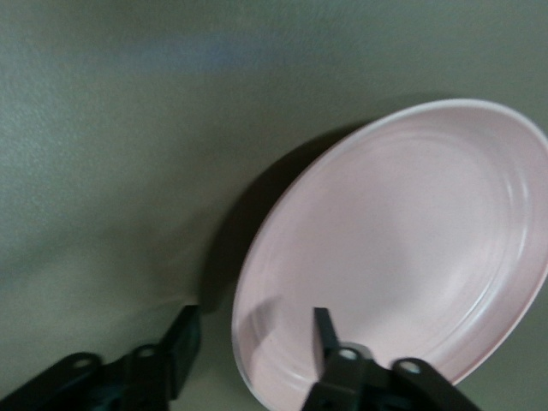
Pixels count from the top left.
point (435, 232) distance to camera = 19.1cm
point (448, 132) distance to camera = 16.4cm
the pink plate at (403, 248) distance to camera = 18.8cm
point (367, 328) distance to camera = 20.2cm
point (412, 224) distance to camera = 18.3cm
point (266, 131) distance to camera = 14.0cm
